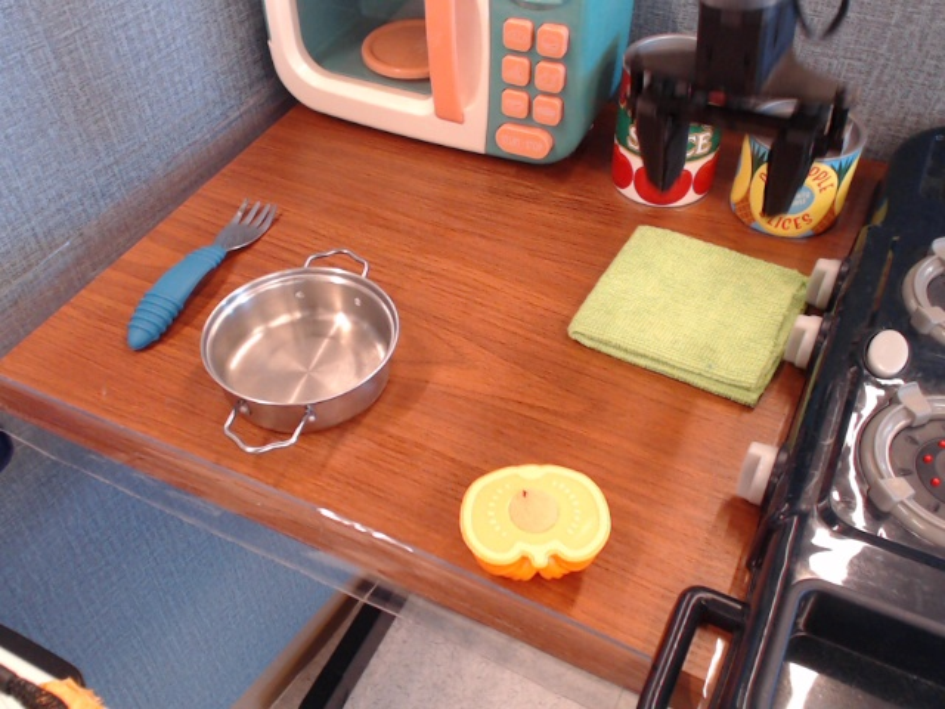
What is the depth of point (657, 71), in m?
0.408
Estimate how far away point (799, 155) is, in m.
0.389
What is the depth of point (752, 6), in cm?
35.3
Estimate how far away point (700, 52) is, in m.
0.385
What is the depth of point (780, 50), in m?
0.395
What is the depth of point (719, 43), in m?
0.377
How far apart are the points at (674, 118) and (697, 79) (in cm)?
3.1
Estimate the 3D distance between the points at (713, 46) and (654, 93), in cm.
4.4
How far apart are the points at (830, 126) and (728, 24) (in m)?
0.063
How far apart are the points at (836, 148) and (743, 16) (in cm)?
7.1
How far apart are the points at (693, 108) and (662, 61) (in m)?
0.026
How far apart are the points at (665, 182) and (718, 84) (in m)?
0.063
